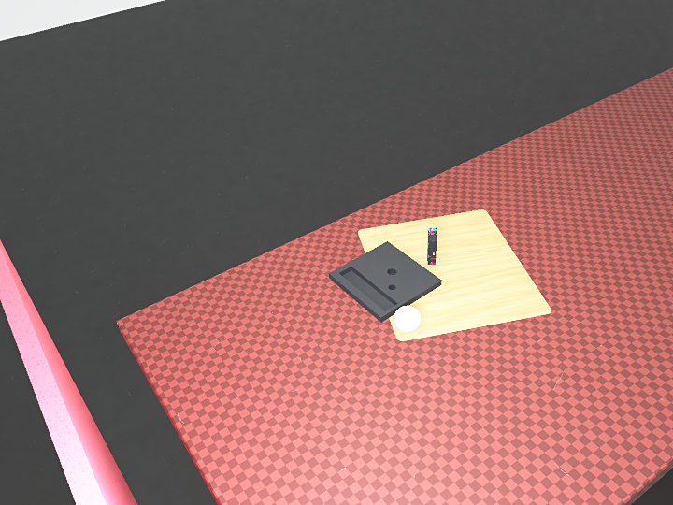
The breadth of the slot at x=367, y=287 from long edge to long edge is 3 cm.
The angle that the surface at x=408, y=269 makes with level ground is 0°.
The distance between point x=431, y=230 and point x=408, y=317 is 20 cm.
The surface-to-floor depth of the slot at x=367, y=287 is 1 cm.
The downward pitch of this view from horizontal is 40°.
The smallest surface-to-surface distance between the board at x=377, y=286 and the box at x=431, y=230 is 2 cm.
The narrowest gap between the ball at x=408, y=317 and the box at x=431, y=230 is 14 cm.
